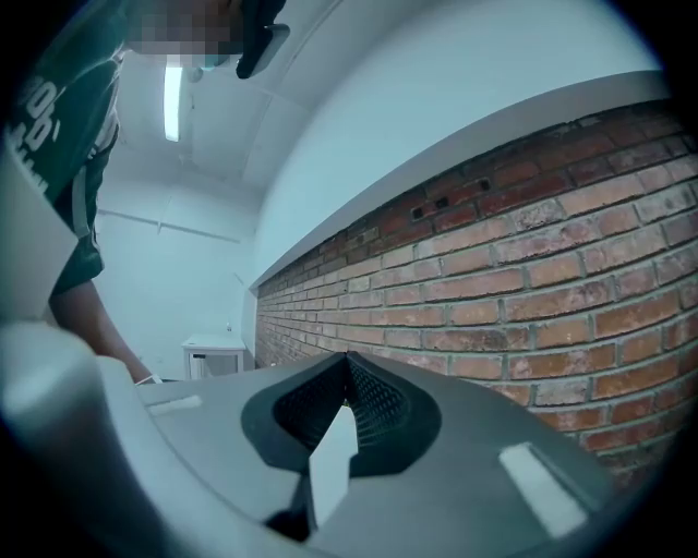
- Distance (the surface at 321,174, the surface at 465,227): 65.6 cm
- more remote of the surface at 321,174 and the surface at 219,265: the surface at 219,265
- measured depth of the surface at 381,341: 48.3 cm
